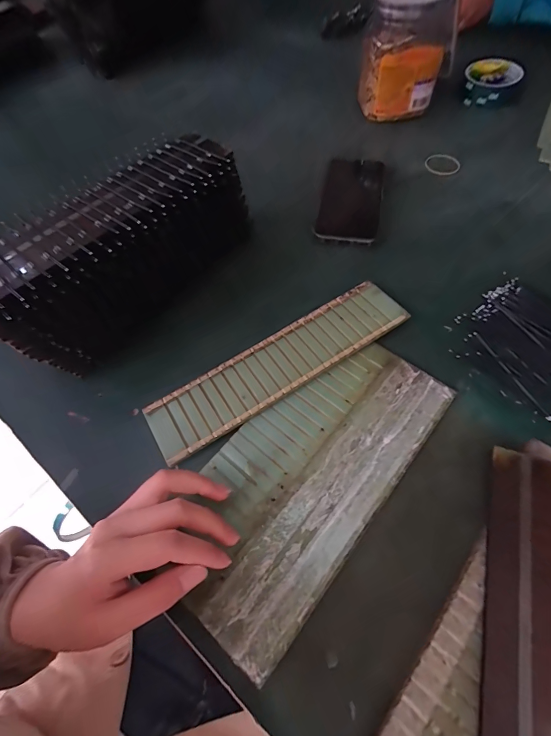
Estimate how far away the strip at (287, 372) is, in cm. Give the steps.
Edges: (155, 440), (389, 296)
True span ≈ 26.6 cm
Apparent span = √((389 − 155)² + (440 − 296)²) = 275 px
Focal length ≈ 350 px
Distance from the camera = focal length × true span / apparent span = 350 × 26.6 / 275 = 33.9 cm
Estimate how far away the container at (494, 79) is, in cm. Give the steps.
Edges: (464, 75), (524, 75)
True span ≈ 9.7 cm
Apparent span = 524 − 464 = 60 px
Distance from the camera = focal length × true span / apparent span = 350 × 9.7 / 60 = 56.6 cm
